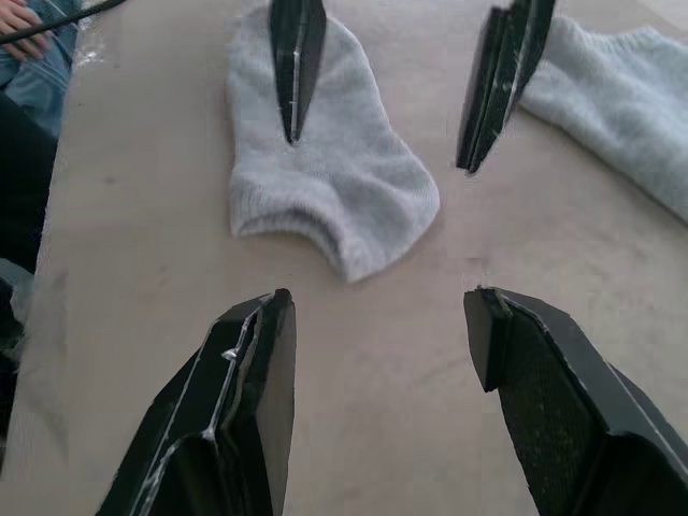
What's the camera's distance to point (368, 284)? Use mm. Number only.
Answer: 157
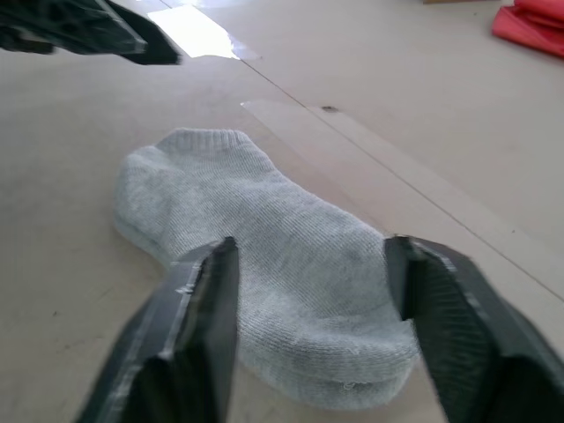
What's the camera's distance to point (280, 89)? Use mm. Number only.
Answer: 286
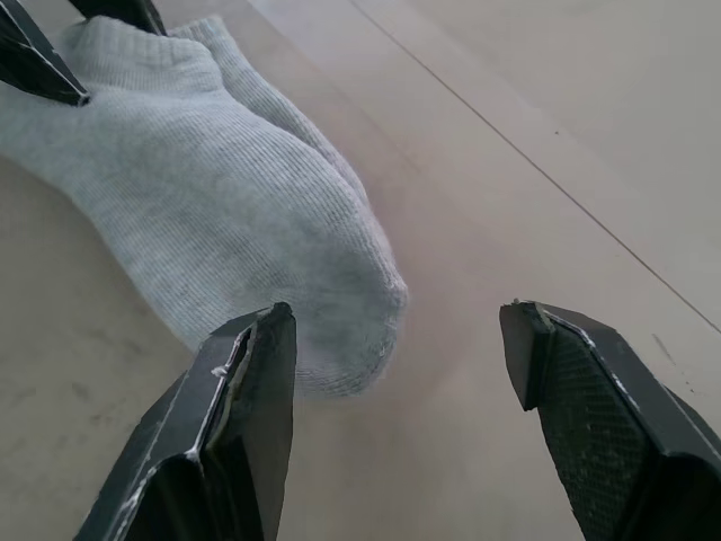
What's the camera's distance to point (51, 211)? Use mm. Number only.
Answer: 148
